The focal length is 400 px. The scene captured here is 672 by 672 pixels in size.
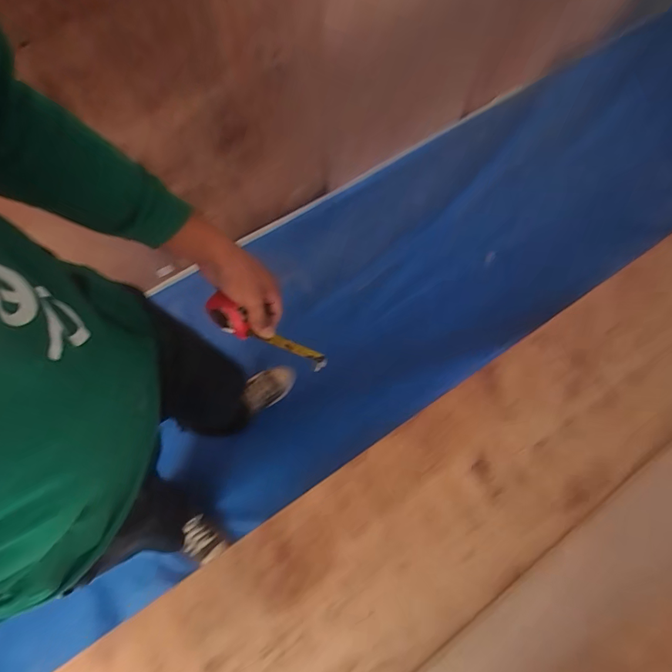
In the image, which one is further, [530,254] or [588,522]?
[530,254]

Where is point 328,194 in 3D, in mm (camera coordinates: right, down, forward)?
(-28, -495, 1411)

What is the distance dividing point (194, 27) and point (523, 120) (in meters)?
1.16

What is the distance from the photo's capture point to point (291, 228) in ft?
4.82

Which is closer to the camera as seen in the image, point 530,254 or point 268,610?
point 268,610

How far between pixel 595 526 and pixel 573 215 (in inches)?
49.69

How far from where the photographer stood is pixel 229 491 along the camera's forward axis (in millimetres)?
1166

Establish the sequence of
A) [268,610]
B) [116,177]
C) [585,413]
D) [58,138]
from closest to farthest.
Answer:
[58,138]
[116,177]
[268,610]
[585,413]

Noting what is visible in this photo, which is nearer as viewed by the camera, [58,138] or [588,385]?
[58,138]

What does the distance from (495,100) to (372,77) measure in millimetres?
670

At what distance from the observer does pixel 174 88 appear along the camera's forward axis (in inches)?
33.53

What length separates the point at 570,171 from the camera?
4.653 ft

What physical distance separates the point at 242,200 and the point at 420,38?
0.66 m

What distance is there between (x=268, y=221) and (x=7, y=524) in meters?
1.24

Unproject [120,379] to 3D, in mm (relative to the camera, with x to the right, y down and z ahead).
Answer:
(-209, 42, 392)

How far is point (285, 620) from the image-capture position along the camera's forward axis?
1.693ft

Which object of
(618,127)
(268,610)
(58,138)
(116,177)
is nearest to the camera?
(58,138)

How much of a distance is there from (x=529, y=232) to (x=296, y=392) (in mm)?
1055

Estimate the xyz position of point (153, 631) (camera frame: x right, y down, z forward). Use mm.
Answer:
(-229, 372, 506)

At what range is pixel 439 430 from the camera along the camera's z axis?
57.9 cm

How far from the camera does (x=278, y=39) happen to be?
1.01 meters

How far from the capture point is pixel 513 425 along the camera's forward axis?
1.901ft

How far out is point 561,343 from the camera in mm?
607
